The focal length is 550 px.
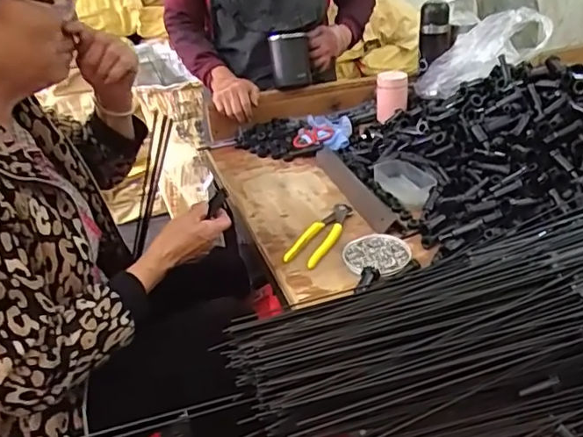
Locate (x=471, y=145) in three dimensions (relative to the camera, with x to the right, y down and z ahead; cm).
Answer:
(29.3, -12.0, 88.9)

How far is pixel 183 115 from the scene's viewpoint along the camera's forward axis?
197.8 centimetres

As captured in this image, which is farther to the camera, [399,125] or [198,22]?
[198,22]

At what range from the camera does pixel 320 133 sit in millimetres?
1126

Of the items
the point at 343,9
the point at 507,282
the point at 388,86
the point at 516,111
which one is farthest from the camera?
the point at 343,9

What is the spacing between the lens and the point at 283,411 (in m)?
0.665

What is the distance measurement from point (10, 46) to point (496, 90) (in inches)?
29.23

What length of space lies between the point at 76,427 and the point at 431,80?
0.895 m

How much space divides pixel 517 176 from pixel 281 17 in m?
0.640

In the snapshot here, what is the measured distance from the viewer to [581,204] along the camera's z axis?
28.39 inches

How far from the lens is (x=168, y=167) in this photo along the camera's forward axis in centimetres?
206.8

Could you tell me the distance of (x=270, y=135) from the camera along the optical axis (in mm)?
1142

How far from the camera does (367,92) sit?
1.246m

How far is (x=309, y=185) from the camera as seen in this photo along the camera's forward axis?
0.985m

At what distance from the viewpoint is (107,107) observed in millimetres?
840

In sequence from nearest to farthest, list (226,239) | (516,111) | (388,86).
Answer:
(516,111) < (226,239) < (388,86)

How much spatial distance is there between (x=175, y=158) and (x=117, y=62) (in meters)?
1.304

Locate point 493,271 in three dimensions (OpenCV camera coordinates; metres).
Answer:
(0.227, 0.060, 0.608)

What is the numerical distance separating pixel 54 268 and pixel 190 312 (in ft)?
0.750

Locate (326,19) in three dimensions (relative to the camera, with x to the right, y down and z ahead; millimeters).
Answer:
(80, -455, 1264)

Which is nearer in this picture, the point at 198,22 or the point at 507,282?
the point at 507,282

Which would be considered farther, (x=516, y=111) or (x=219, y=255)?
(x=219, y=255)

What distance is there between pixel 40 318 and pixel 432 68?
0.879 m
